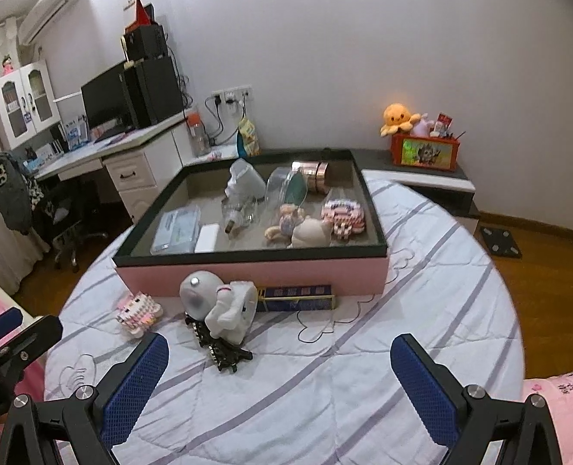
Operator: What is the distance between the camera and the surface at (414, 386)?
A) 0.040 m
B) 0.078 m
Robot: B)
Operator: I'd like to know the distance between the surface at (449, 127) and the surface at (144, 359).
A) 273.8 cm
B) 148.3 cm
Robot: B)
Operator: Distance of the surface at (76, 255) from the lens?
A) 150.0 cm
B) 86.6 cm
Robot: A)
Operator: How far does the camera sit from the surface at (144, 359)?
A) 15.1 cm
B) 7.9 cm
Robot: B)
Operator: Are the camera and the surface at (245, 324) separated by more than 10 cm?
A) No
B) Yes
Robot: B)
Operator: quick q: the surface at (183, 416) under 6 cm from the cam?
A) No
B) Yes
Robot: A)
